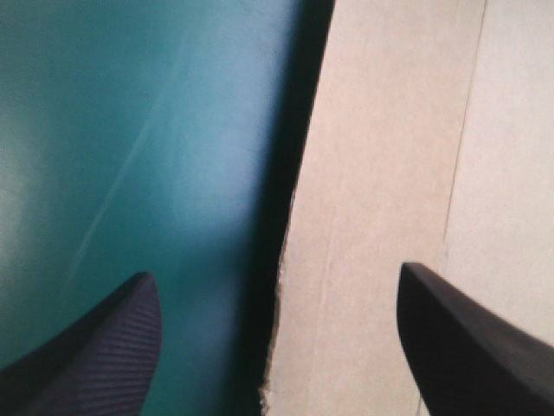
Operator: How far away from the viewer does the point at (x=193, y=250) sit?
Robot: Around 0.181 m
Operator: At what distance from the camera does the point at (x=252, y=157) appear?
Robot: Around 0.189 m
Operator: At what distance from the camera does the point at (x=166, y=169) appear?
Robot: Around 0.178 m
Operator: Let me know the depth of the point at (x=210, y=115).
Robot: Around 0.184 m
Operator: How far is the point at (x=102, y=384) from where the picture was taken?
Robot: Around 0.084 m
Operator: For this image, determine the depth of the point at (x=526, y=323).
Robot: Around 0.236 m
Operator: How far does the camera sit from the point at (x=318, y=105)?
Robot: Around 0.196 m
